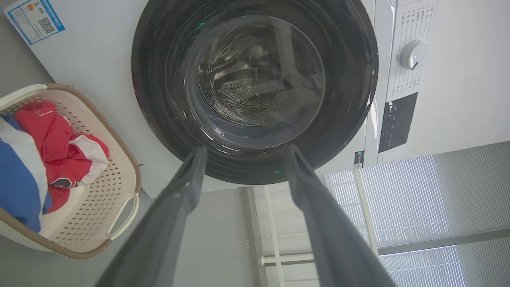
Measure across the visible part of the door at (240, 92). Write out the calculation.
Real size ≈ 49.2 cm
Opposite edges: (136, 92), (374, 92)
Size in pixels = 374 − 136 = 238 px
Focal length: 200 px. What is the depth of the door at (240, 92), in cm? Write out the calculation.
Depth = focal length × real size / size in pixels = 200 × 49.2 / 238 = 41.3 cm
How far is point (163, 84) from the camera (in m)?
0.406
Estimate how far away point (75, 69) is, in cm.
42.2
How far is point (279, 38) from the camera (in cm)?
39.5
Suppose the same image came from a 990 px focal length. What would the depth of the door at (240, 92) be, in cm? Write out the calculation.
Depth = focal length × real size / size in pixels = 990 × 49.2 / 238 = 204.7 cm
